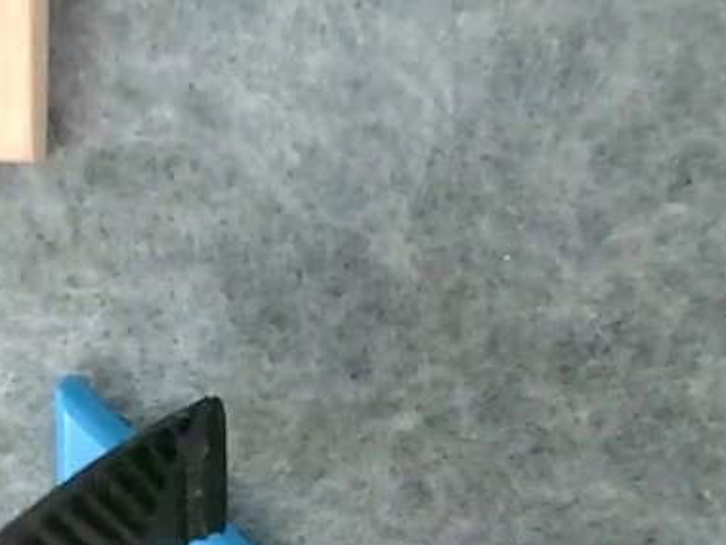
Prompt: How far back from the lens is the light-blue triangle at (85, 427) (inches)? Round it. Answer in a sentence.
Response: It's about 5 in away.

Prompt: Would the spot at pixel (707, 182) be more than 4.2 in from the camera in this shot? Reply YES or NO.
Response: YES

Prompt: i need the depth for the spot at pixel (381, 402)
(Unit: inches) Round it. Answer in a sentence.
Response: The spot at pixel (381, 402) sits about 6 in away.

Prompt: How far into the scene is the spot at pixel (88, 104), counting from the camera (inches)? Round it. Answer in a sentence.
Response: That's 5 in.

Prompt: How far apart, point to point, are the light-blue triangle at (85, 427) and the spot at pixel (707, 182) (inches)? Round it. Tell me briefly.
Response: About 4 in apart.

